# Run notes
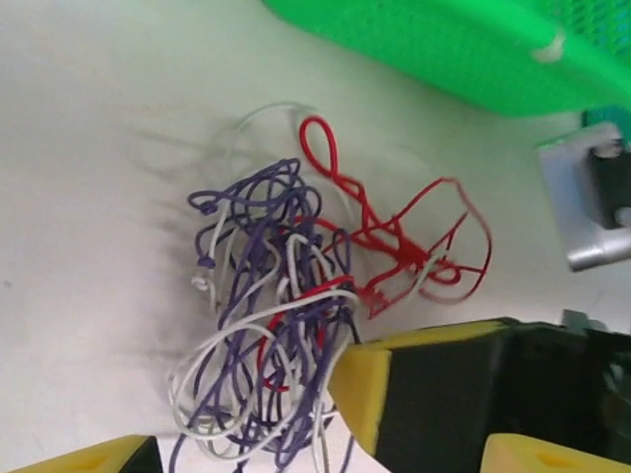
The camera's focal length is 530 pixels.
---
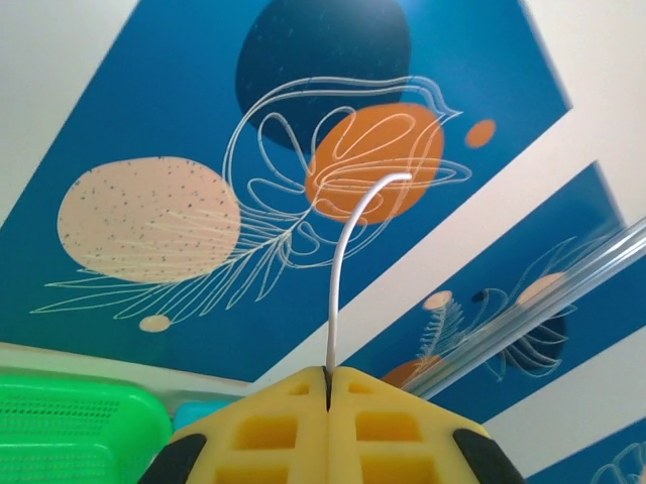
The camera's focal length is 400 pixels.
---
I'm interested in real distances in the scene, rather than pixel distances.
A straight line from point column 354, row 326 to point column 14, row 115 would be 20.1 in long.
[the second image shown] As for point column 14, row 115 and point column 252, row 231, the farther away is point column 252, row 231.
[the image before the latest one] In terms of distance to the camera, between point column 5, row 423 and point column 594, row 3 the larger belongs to point column 594, row 3.
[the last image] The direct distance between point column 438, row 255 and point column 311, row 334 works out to 9.1 in.
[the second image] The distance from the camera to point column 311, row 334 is 24.6 in.
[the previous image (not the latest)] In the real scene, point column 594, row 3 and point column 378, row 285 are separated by 8.5 in, point to point.
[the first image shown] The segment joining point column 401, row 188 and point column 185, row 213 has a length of 4.5 in.
